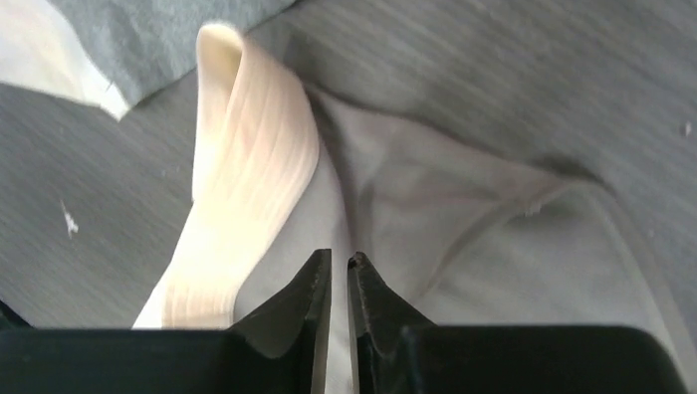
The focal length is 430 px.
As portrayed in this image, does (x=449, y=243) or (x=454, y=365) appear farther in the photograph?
(x=449, y=243)

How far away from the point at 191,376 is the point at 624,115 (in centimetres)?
15.0

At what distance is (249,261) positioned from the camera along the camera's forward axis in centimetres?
17.3

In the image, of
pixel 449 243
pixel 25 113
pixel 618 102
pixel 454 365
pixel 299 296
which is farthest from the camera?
pixel 25 113

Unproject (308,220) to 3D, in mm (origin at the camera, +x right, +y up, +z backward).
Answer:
(-17, -10, -178)

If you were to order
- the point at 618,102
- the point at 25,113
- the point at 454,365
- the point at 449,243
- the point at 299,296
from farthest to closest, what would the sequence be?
the point at 25,113 → the point at 449,243 → the point at 618,102 → the point at 299,296 → the point at 454,365

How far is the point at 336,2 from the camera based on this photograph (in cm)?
15.5

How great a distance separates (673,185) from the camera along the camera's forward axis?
5.43 inches

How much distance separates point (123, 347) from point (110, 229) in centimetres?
22.4

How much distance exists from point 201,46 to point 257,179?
4.9cm

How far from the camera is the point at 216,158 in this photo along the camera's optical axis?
153 mm

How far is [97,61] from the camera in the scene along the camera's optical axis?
0.182 metres

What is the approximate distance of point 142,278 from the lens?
0.760 feet

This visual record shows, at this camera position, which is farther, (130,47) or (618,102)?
(130,47)

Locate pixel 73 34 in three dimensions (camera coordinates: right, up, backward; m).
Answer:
(-0.121, 0.071, -0.187)

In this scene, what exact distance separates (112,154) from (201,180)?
81 millimetres

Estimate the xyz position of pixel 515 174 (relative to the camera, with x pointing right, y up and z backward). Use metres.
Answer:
(0.059, 0.008, -0.153)

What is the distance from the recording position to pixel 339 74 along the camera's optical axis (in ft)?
0.534

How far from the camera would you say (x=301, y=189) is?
0.157m

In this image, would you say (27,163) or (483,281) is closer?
(483,281)

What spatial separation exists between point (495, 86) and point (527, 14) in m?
0.023

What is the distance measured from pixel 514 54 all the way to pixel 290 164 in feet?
0.273

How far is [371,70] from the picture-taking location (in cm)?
15.8
